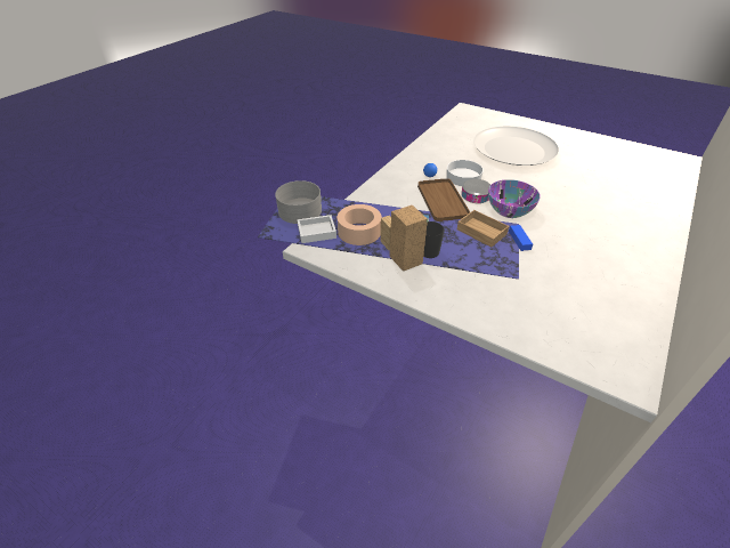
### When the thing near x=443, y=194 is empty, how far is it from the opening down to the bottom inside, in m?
0.011

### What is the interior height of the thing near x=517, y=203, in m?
0.055

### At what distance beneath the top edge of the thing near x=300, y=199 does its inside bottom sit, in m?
0.055

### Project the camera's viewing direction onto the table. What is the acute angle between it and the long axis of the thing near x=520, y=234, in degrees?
8

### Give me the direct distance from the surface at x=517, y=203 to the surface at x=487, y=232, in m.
0.169

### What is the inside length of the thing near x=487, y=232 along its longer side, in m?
0.101

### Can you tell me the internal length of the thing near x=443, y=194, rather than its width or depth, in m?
0.186

